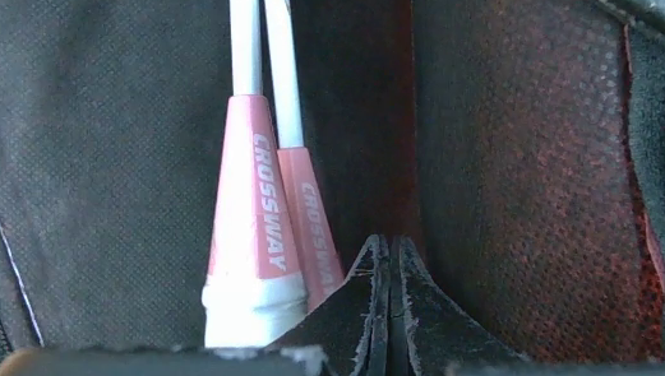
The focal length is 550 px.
> So how far away from us is pixel (230, 325) in this picture? [centimetres] Roughly is fine. Spell it out.
twelve centimetres
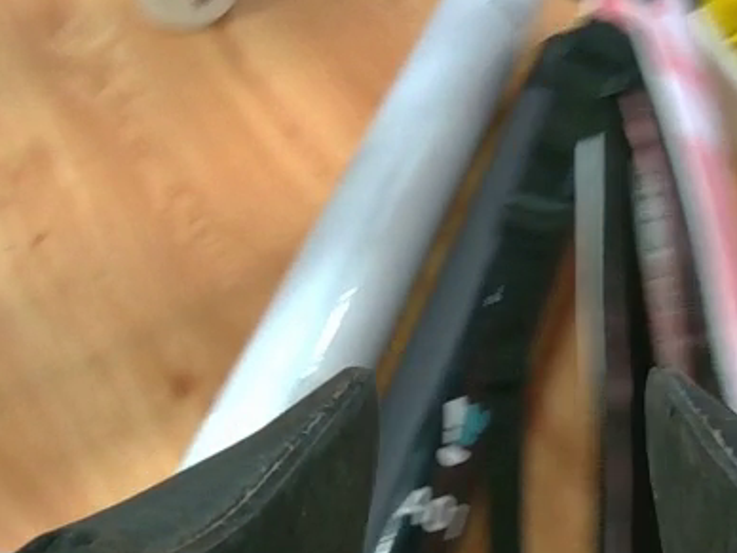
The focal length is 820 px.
> So how far away from us is pixel (217, 42) in this picture? [centimetres] Roughly is fine. Spell it out.
fifty-nine centimetres
